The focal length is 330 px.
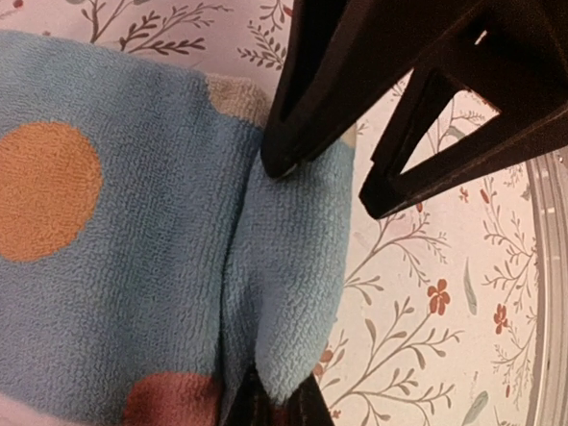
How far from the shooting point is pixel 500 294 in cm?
16.9

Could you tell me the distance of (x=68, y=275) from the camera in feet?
0.25

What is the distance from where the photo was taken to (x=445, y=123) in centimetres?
19.4

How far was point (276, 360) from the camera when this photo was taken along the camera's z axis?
77 millimetres

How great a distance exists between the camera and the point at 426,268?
14.9 cm

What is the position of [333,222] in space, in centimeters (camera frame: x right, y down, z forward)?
(1.4, 0.3, 9.2)

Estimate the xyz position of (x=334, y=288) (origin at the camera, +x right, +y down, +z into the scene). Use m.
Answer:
(0.014, 0.021, 0.089)

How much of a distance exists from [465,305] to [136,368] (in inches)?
6.23

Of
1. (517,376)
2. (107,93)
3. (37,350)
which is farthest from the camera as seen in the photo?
(517,376)

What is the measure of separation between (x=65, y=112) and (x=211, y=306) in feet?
0.26

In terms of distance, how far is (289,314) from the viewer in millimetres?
81

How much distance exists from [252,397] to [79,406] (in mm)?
49

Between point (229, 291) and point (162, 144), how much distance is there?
5.2 cm

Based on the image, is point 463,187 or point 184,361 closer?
point 184,361

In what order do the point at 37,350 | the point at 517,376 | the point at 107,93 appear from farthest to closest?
the point at 517,376 → the point at 107,93 → the point at 37,350

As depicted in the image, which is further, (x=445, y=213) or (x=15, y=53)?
(x=445, y=213)

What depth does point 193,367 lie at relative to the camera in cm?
8.4

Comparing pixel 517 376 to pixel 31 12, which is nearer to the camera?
pixel 31 12

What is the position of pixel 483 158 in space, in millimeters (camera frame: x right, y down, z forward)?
(59, -16, 84)

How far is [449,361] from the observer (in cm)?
13.9

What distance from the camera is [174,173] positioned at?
3.93 inches

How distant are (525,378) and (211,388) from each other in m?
0.21
